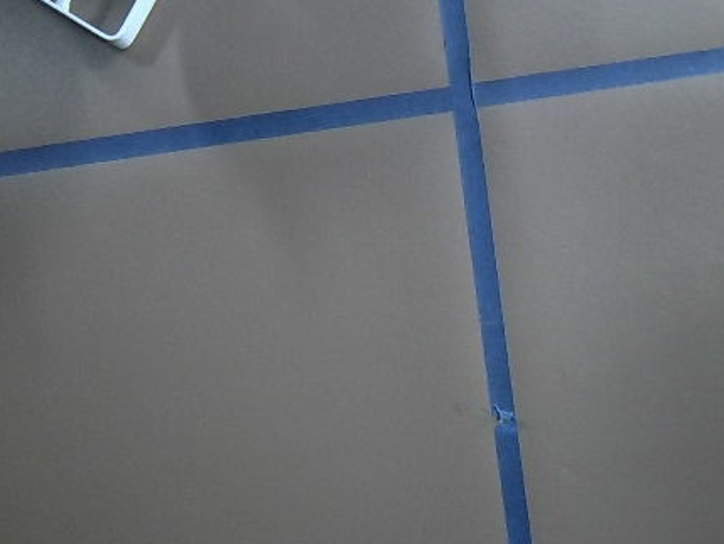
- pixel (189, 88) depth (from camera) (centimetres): 32.1
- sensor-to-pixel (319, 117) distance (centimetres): 32.3
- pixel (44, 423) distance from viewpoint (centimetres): 32.4
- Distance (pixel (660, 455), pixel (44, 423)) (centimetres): 25.9
